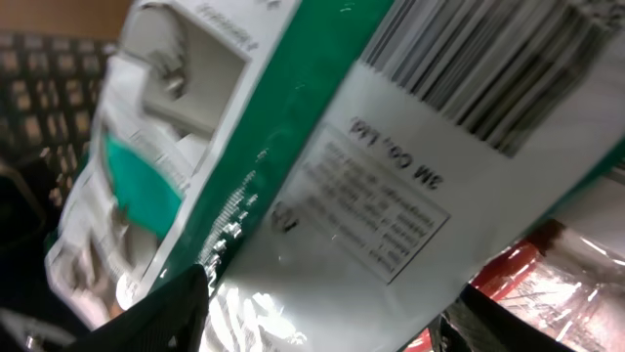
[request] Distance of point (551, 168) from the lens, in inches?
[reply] around 2.7 inches
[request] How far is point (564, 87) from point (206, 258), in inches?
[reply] around 4.3 inches
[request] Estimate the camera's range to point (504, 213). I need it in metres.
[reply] around 0.072 metres
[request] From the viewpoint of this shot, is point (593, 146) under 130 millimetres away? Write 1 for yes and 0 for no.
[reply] 1
